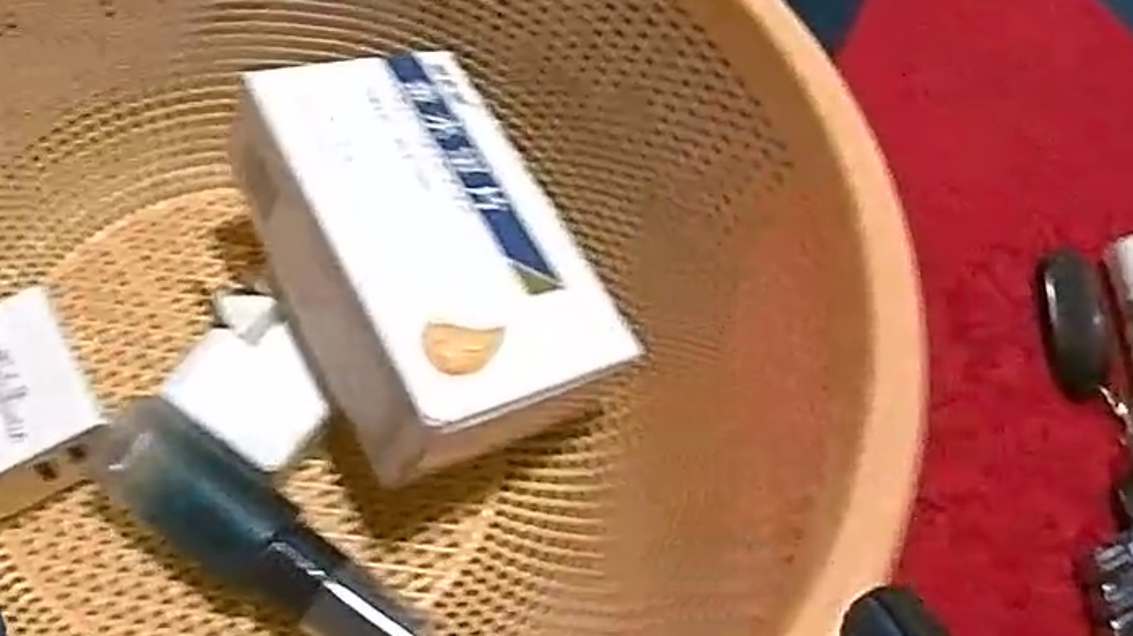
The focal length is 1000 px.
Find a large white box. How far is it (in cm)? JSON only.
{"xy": [430, 260], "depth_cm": 22.2}
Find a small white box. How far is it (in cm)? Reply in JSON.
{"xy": [8, 398], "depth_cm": 22.5}
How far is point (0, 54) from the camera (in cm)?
24.6
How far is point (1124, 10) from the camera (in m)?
0.419
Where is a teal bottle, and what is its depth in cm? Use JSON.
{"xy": [260, 536], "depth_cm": 21.8}
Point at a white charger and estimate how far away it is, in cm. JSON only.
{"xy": [244, 401], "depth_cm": 24.0}
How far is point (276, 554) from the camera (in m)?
0.217
